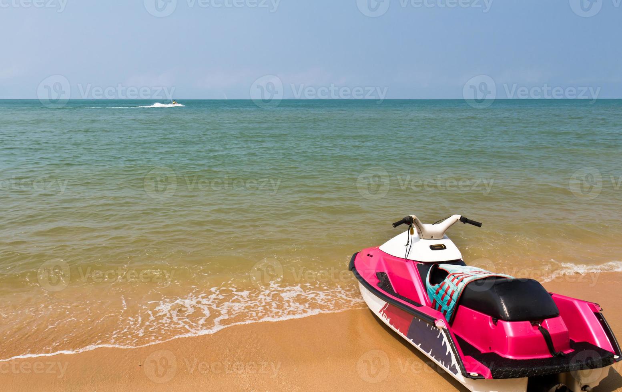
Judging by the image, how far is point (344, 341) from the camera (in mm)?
4738

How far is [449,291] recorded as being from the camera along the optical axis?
13.5 feet

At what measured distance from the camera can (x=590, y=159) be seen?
17297 millimetres

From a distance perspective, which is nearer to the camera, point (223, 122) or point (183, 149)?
point (183, 149)

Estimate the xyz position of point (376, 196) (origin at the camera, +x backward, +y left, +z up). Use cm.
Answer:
(-1079, -178, -2)

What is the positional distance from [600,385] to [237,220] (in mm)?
6798

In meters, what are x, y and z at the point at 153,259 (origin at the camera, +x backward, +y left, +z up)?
(-6.91, 2.73, -1.10)

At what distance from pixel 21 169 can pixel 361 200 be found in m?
12.4

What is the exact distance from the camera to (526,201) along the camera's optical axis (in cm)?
1048

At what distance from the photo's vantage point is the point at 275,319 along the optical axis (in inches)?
206

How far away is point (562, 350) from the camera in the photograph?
355 cm

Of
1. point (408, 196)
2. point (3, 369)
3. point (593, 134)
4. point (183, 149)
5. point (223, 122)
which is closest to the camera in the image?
point (3, 369)

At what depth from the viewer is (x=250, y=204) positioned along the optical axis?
999 centimetres

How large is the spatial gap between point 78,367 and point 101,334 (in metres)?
0.64

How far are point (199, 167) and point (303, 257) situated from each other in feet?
29.6

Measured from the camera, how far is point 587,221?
895 cm

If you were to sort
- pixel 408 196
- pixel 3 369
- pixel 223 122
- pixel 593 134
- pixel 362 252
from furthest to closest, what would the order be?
pixel 223 122
pixel 593 134
pixel 408 196
pixel 362 252
pixel 3 369

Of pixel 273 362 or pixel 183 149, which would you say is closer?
pixel 273 362

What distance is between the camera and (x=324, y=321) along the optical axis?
17.0ft

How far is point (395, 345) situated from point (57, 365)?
3.74 meters

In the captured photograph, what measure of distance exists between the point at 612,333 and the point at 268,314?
3.75 meters

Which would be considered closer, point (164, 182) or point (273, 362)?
point (273, 362)

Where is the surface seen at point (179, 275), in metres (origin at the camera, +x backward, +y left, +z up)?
(-6.39, 2.11, -1.27)
